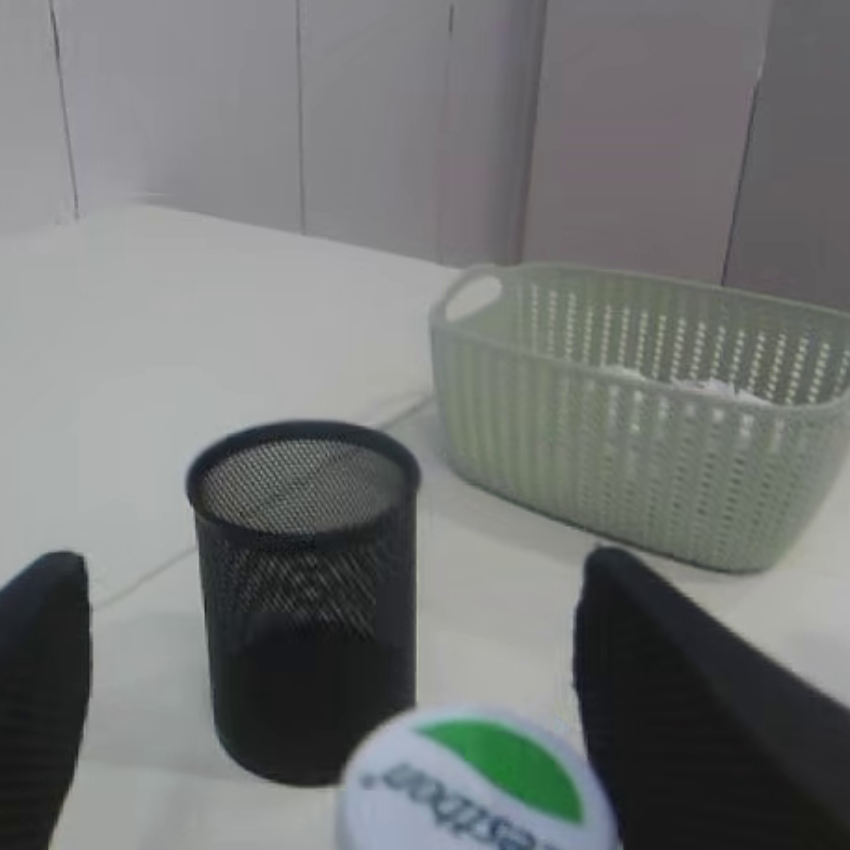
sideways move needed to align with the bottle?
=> 13 millimetres right.
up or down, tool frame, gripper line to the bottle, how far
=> 5 millimetres down.
